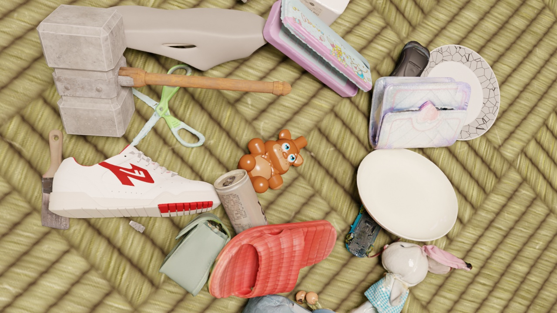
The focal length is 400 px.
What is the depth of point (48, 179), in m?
0.590
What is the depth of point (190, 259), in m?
0.548
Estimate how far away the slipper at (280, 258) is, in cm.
58.6
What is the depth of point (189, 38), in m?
0.597
